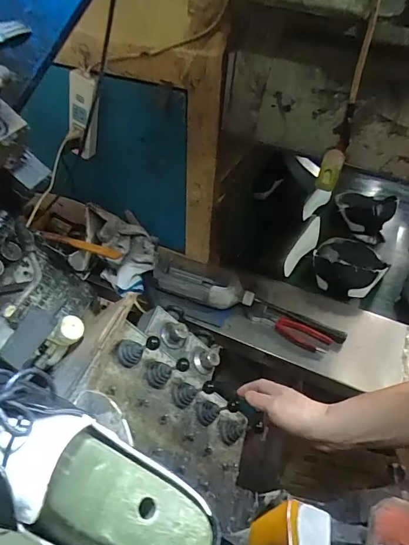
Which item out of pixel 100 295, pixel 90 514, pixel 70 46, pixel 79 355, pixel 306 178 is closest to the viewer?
pixel 90 514

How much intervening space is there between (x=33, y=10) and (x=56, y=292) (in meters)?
0.632

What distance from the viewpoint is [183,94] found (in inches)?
26.83

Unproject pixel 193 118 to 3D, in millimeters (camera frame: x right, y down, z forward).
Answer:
(-21, -281, 705)

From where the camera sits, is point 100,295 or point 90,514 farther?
point 100,295

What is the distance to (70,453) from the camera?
0.182 m

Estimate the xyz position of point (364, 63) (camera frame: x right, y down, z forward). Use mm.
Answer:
(231, -303, 558)

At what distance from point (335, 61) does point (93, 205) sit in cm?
59.2

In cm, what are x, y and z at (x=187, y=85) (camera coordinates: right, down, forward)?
(-3.0, -32.6, 67.1)

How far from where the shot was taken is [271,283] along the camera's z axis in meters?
0.975

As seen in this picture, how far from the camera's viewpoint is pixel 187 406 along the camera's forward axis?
25.97 inches

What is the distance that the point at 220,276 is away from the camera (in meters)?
0.911

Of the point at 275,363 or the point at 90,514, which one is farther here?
the point at 275,363

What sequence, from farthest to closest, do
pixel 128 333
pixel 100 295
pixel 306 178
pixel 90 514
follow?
pixel 306 178 → pixel 100 295 → pixel 128 333 → pixel 90 514

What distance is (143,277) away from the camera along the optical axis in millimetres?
896

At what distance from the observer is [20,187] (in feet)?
1.194

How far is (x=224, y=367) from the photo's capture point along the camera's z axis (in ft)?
3.605

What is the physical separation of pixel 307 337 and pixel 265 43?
56.8 centimetres

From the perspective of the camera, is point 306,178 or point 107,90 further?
point 306,178

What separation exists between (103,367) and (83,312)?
32.3cm

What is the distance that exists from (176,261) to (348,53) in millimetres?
555

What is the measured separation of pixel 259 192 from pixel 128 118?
0.564 metres

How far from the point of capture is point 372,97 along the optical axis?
0.571 m
